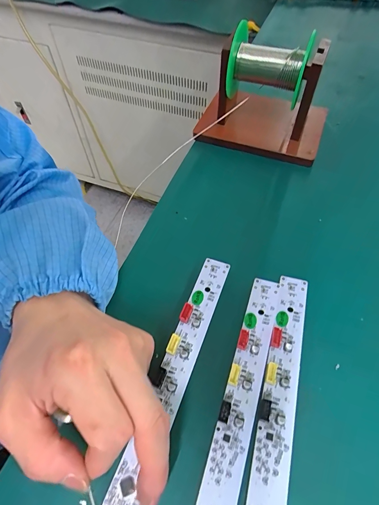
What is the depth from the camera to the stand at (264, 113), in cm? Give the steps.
Edge pixels: (196, 123), (324, 122)
Actual size parallel to the image plane ≈ 14.2 cm
Size in the image = √((324 - 196)² + (123 - 122)²) = 128 px
Focal length ≈ 300 px
Distance = focal length × actual size / size in the image = 300 × 14.2 / 128 = 33.3 cm
